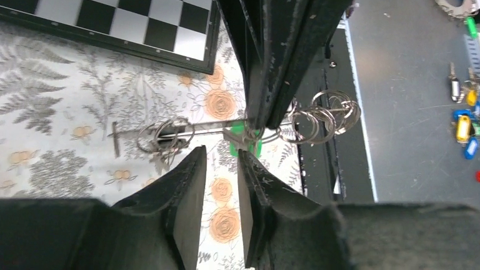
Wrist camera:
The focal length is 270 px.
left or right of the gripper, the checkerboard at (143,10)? Left.
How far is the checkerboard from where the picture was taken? 312 mm.
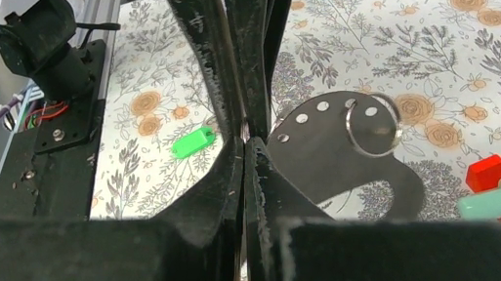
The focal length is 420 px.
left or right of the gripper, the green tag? Left.
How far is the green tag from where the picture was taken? 449 mm.
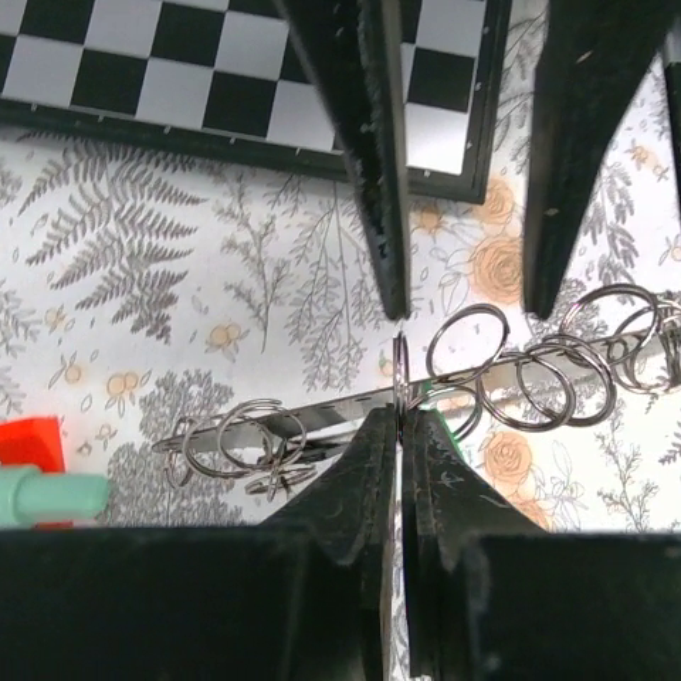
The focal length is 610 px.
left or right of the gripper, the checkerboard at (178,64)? Left.
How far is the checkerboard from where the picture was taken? 332 mm.
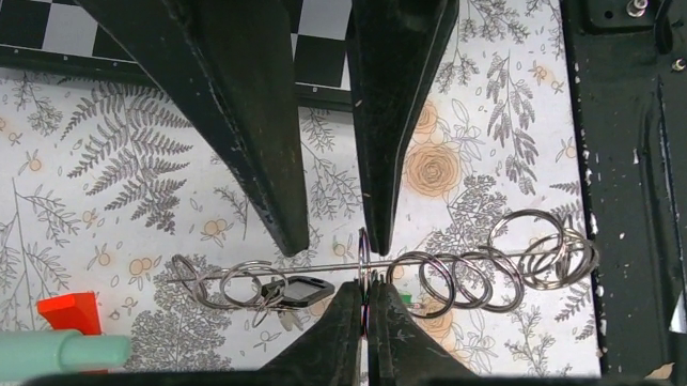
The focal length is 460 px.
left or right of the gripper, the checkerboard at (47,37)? Left.
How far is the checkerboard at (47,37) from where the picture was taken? 322 mm.
